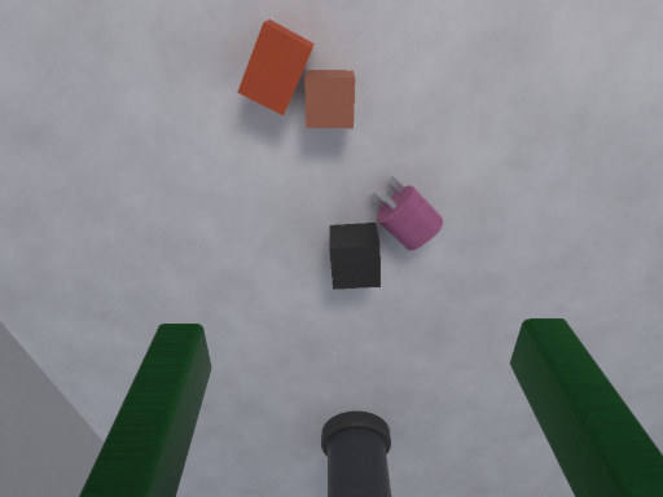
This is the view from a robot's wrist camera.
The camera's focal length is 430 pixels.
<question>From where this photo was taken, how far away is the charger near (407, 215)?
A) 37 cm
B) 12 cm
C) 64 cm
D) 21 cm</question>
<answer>A</answer>
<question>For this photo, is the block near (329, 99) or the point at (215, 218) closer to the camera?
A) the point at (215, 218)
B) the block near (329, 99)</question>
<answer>B</answer>
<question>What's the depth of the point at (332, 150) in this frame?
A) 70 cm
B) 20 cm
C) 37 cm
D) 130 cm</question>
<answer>C</answer>
